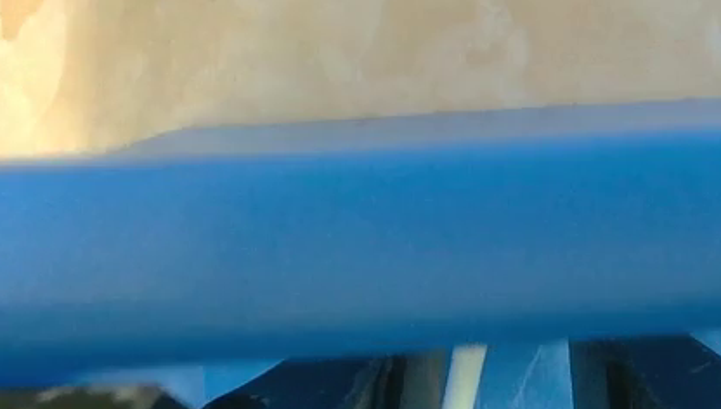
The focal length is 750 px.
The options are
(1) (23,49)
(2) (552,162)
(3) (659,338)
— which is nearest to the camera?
(2) (552,162)

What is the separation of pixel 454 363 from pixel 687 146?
101 millimetres

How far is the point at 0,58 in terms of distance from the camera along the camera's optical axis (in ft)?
0.525

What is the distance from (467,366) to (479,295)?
0.093m

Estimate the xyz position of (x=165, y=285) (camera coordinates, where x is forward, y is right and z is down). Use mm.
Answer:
(72, -17, 7)

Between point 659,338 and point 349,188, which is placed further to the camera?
point 659,338

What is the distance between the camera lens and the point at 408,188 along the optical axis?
0.220 ft

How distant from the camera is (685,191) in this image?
0.207 feet

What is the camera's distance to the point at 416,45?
0.147m

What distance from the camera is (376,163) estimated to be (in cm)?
6.8

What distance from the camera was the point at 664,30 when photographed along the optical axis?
138mm

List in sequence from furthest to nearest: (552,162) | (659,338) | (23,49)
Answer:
(23,49), (659,338), (552,162)

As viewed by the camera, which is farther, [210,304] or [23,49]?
[23,49]

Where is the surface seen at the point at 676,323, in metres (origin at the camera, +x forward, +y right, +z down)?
(0.065, 0.029, 0.011)

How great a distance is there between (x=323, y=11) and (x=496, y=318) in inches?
3.77

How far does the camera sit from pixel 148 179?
0.071 meters

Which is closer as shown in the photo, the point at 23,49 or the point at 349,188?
the point at 349,188

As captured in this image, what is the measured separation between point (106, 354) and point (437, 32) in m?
0.094

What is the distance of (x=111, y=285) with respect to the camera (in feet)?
0.237

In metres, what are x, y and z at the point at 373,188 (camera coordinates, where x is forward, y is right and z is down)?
(0.068, 0.001, -0.002)

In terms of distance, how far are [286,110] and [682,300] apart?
0.102 metres

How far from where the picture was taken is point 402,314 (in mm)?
69
